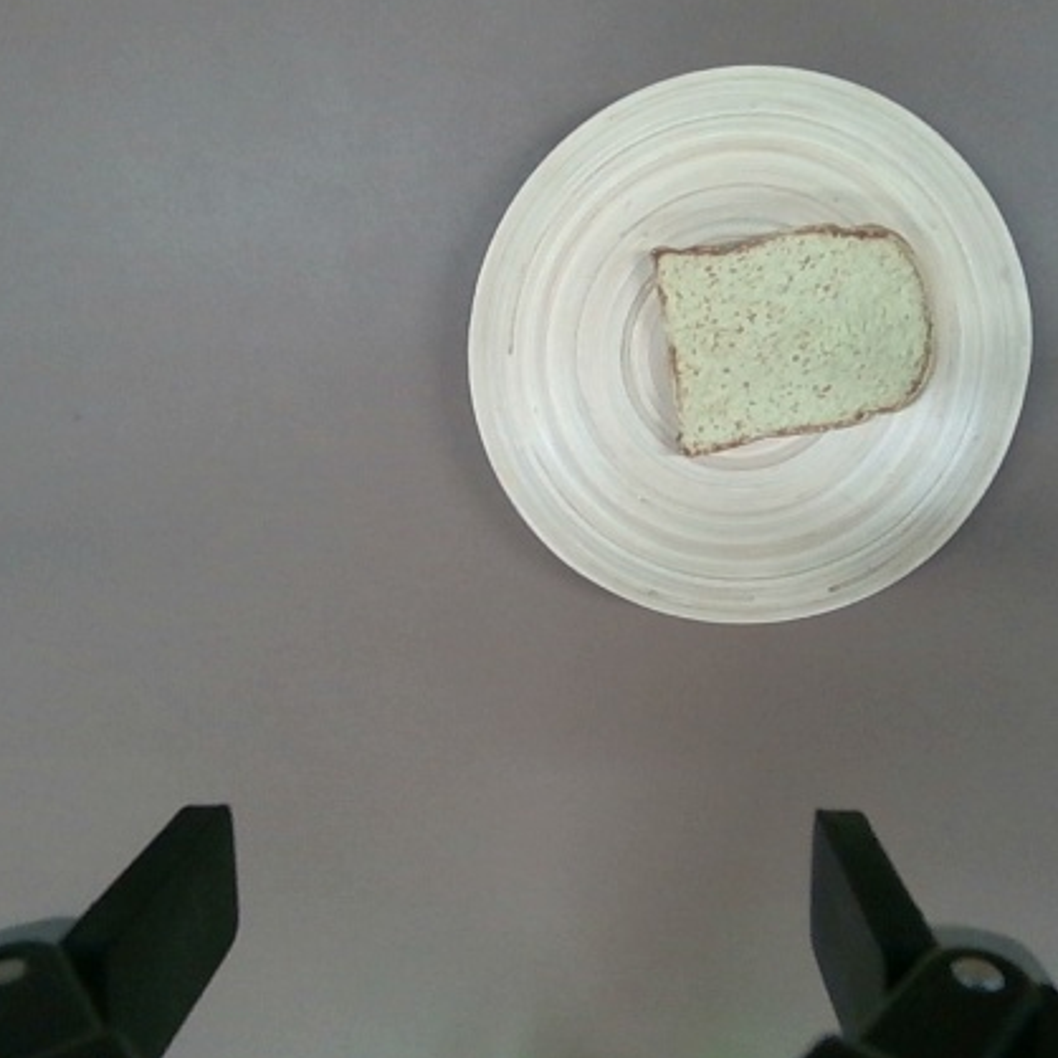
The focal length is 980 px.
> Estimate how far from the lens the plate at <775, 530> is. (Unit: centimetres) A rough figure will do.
57 centimetres
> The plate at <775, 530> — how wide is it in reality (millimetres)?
301 millimetres
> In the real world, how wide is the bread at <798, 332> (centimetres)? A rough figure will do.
14 centimetres
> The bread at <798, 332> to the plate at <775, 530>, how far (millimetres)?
115 millimetres
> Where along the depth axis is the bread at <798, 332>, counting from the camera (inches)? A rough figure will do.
21 inches
